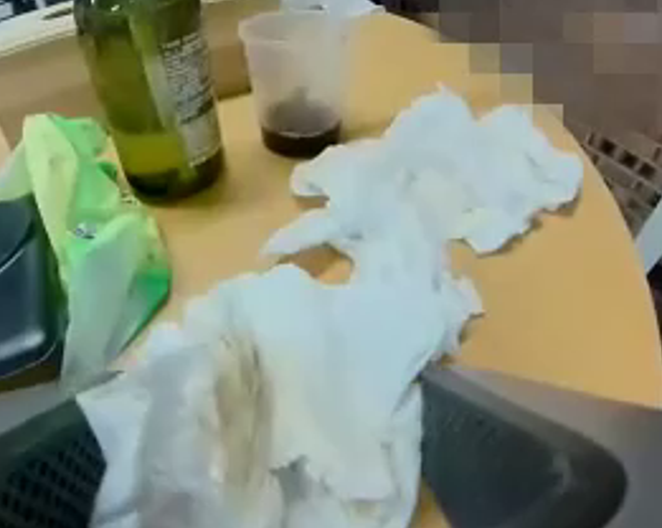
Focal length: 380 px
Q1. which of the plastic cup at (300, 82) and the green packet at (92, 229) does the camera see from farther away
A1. the plastic cup

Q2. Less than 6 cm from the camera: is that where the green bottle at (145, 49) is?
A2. no

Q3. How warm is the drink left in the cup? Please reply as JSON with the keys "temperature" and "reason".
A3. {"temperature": null, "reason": "A photo can't show how warm the drink is."}

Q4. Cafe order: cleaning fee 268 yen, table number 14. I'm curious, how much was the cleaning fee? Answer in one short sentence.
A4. The cleaning fee was 268 yen.

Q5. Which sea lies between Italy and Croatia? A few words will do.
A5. The Adriatic Sea

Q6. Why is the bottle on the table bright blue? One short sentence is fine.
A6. The bottle is actually green, not blue.

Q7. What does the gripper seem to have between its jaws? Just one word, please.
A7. Tissue

